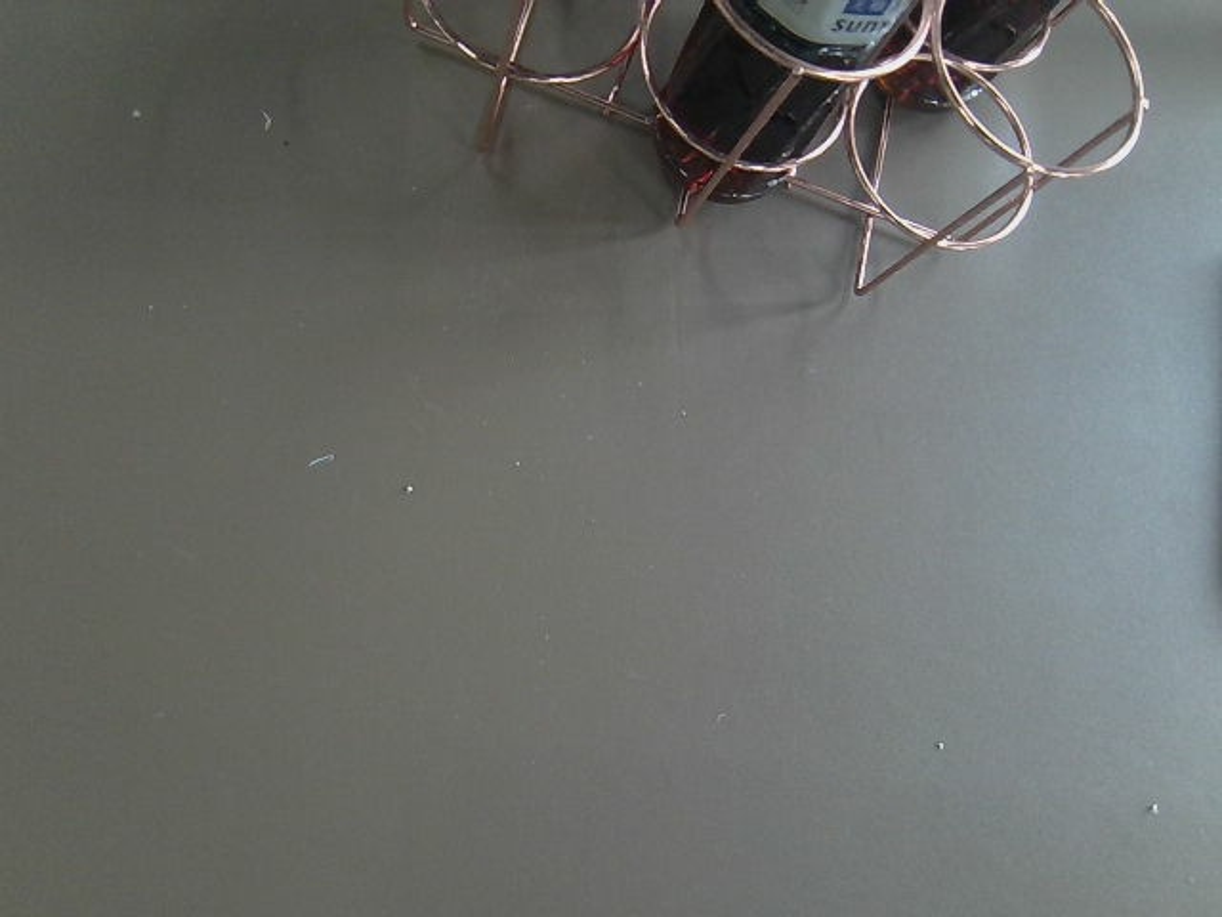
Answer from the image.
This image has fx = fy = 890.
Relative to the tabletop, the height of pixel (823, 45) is 0.110 m.
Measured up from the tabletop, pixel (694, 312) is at 0.000 m.
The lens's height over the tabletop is 0.342 m.
